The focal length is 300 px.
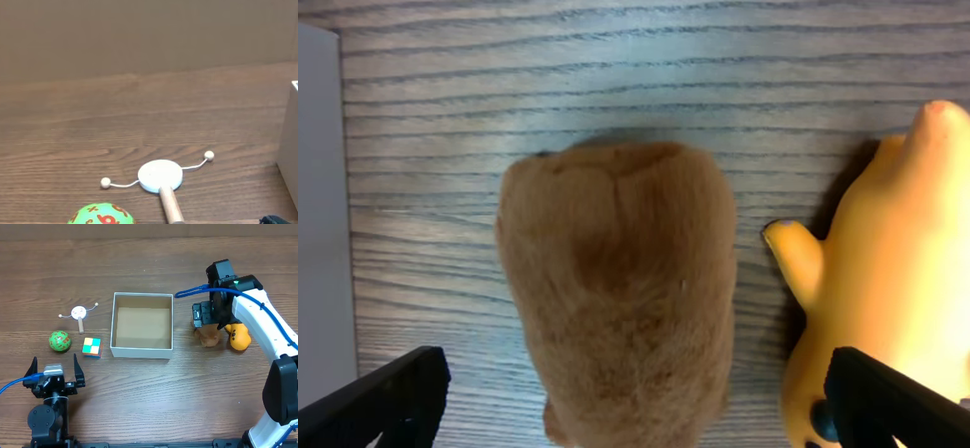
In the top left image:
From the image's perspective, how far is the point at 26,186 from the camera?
35.2 cm

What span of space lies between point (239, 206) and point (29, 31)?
1.577 feet

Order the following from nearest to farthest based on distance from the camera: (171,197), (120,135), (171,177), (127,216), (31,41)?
1. (127,216)
2. (171,197)
3. (171,177)
4. (120,135)
5. (31,41)

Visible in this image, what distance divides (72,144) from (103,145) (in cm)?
4.7

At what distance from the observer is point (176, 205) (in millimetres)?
296

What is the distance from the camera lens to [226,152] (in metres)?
0.39

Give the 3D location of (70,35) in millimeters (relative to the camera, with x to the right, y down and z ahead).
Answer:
(-152, -148, 571)

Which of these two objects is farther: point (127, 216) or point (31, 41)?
point (31, 41)

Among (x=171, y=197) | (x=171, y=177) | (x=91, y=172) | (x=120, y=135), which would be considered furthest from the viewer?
(x=120, y=135)

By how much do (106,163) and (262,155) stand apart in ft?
0.62

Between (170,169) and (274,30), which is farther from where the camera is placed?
(274,30)

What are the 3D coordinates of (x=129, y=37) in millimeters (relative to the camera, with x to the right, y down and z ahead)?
(-38, -140, 577)

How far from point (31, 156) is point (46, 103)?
0.516ft

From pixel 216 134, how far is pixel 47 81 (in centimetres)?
37.7

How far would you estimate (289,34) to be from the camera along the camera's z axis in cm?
58.1

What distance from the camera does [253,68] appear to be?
59.2cm

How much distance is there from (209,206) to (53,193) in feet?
0.57

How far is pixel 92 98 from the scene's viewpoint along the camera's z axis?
0.54 meters

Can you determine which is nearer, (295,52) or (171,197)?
(171,197)

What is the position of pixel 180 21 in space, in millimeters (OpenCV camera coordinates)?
(56, -163, 565)

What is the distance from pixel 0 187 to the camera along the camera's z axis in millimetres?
353

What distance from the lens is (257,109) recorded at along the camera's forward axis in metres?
0.47

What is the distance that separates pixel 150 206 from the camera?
1.040 feet
